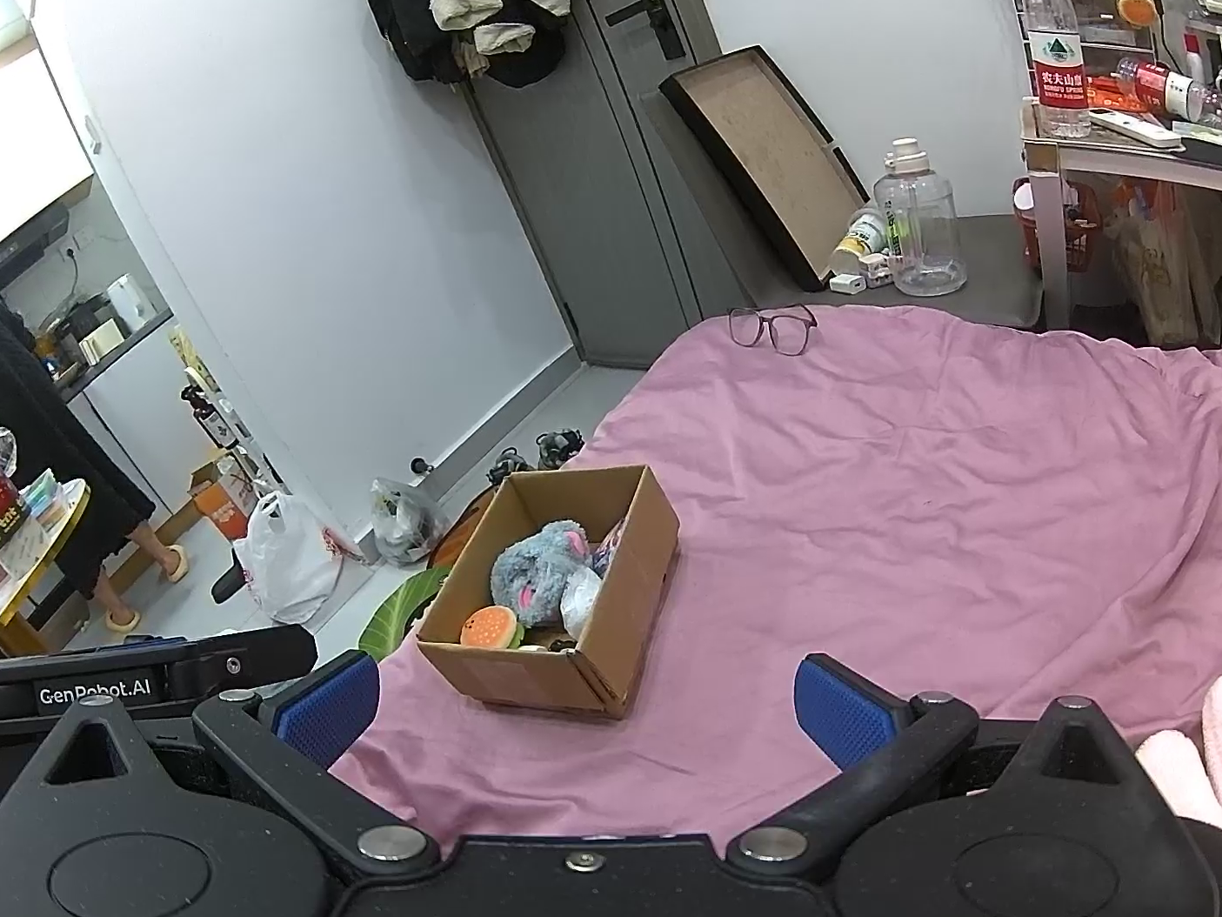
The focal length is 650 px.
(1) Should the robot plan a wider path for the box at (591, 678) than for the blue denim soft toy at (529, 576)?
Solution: yes
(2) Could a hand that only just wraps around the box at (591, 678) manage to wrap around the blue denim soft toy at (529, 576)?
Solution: yes
